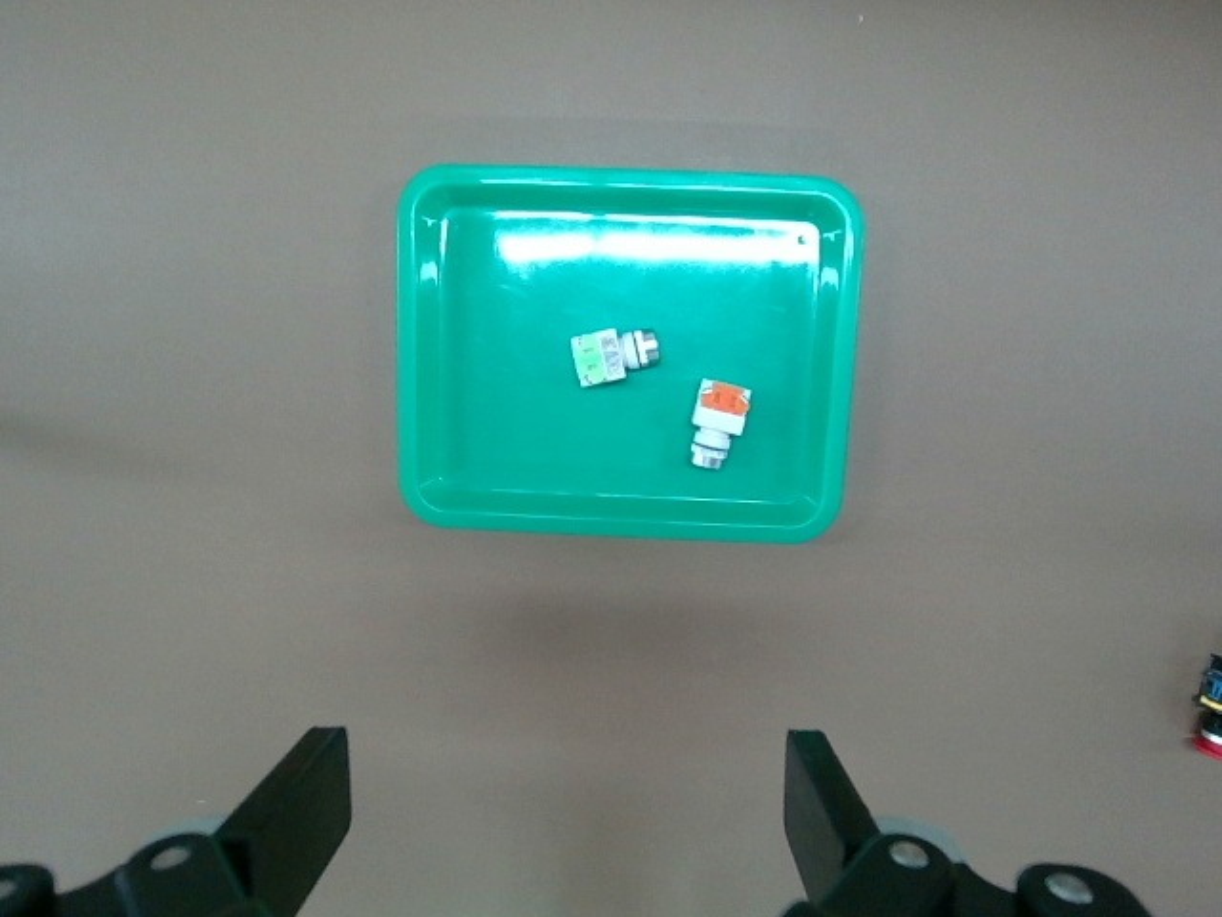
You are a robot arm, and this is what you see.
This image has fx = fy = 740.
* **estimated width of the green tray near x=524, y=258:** 0.326 meters.
